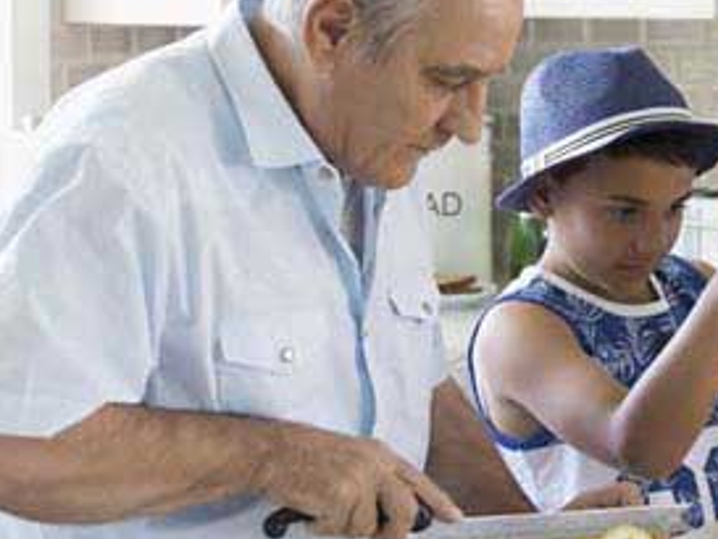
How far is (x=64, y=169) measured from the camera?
2.26 metres

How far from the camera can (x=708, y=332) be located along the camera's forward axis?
2748mm

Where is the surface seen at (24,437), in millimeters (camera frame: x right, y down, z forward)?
(-282, 143, 2200)

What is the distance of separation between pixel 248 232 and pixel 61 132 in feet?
0.65

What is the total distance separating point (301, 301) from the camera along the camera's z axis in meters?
2.41

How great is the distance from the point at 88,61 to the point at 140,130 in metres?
2.58

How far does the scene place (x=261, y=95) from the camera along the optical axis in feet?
7.80

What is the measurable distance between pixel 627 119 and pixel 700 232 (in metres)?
2.00

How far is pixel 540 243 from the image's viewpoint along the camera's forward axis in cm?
509

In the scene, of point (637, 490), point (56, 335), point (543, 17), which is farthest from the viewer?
point (543, 17)

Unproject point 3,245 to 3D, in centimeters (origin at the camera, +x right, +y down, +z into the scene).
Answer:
(-31, -2, 225)

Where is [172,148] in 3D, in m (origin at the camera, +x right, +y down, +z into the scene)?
(-0.17, -0.11, 2.32)

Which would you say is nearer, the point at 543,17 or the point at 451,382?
the point at 451,382

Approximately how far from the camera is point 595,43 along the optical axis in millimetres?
5163

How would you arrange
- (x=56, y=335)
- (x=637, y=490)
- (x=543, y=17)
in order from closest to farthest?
(x=56, y=335), (x=637, y=490), (x=543, y=17)

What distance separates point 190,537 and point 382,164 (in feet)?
1.28

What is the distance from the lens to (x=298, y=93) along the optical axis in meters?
2.39

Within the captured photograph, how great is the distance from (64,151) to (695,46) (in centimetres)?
294

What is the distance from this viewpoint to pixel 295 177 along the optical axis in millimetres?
2411

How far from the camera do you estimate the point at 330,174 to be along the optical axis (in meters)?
2.42

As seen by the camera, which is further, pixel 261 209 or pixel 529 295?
pixel 529 295

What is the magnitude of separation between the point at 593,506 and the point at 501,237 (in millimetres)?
2695
